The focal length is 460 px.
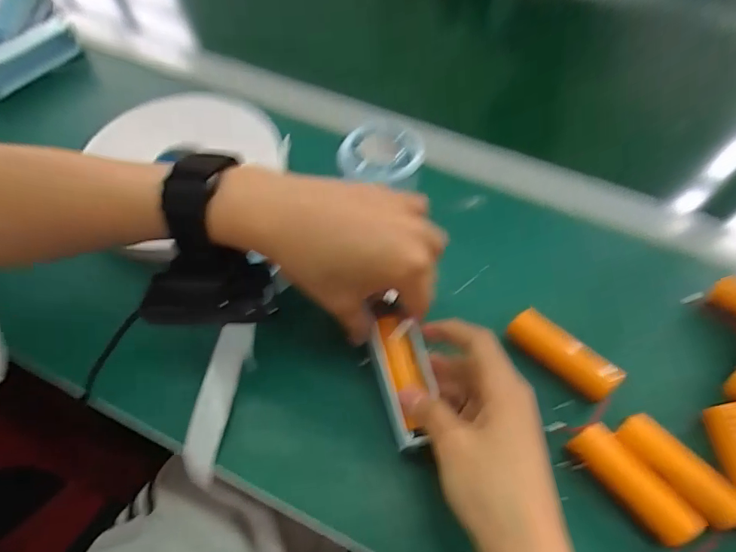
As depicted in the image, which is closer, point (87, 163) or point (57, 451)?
point (87, 163)

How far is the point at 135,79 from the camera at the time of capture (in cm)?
49.4

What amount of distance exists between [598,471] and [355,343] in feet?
0.525

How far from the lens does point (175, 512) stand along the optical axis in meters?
0.396

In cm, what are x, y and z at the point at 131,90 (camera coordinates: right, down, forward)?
(-24.8, -18.9, 50.3)

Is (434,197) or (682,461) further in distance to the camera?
(434,197)

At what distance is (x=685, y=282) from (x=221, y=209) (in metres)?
0.325

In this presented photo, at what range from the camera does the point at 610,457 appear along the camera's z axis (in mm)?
255

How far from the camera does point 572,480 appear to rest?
0.265 m

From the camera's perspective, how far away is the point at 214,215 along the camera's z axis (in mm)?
224

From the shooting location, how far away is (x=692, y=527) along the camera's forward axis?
0.233 metres

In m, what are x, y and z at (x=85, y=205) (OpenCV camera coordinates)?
(-0.146, -0.035, 0.242)

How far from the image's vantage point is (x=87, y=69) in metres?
0.492

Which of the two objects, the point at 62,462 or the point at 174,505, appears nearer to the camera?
the point at 174,505

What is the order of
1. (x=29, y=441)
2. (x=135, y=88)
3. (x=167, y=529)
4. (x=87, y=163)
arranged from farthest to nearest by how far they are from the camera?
(x=29, y=441)
(x=135, y=88)
(x=167, y=529)
(x=87, y=163)

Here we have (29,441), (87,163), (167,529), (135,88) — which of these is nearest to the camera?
(87,163)

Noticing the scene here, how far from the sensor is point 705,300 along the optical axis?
33.3cm

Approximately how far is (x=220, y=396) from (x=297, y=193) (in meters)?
0.149

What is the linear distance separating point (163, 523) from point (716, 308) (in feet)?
1.556

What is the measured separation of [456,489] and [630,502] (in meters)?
0.121

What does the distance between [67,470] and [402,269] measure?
2.792ft

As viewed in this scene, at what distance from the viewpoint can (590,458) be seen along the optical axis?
0.259 meters

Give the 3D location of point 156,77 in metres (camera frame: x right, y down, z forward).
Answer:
(-0.215, -0.196, 0.490)
